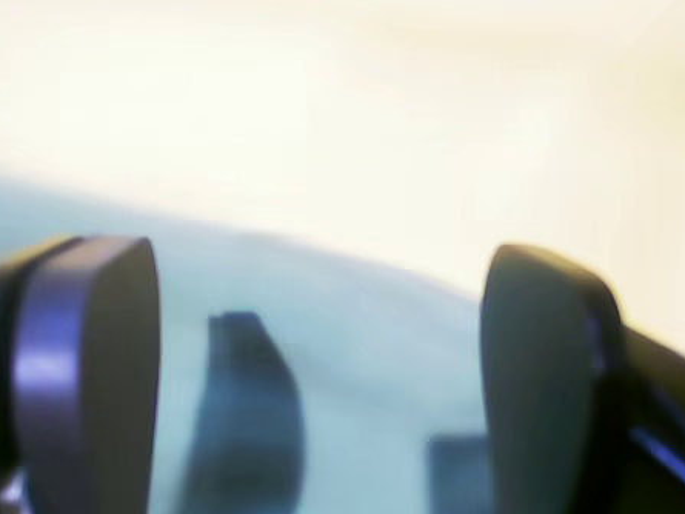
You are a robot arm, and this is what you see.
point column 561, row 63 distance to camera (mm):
190
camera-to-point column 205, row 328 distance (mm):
174
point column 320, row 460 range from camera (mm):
172
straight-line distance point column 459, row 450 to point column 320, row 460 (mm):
29
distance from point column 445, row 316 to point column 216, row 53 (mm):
75
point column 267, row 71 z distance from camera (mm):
185
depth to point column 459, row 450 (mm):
175
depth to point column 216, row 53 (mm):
185
